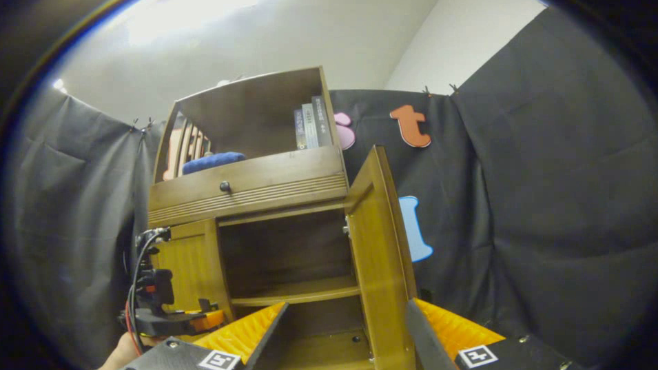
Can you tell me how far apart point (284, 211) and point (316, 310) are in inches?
20.21

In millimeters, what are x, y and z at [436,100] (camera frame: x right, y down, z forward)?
(648, -625, 1176)

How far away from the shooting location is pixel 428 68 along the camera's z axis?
1.60 m

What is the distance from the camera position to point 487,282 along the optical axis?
2.473ft

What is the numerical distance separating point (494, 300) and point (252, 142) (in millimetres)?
1495

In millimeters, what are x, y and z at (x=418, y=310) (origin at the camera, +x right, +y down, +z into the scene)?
(56, 89, 110)

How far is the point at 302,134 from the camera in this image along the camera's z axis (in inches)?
28.28

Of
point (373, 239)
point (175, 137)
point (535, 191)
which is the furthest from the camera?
point (175, 137)

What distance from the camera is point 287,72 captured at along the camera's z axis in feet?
2.39

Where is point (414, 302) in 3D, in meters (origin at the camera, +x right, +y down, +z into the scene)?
(0.059, 0.091, 0.125)

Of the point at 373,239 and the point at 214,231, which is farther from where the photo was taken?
the point at 214,231

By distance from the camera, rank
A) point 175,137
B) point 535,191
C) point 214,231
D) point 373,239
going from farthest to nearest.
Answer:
point 175,137 → point 535,191 → point 214,231 → point 373,239

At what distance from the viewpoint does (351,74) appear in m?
2.40

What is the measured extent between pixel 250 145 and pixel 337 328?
3.260 feet

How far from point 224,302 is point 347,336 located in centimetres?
52.3

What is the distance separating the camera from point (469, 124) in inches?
40.91

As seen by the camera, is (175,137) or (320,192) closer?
(320,192)

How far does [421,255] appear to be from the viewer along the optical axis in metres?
0.79

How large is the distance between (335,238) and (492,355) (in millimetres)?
814

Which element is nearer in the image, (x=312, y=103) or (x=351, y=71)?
(x=312, y=103)

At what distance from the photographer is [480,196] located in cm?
90.2

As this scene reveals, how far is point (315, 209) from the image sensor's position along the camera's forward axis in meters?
0.50

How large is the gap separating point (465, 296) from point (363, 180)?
91.6 centimetres
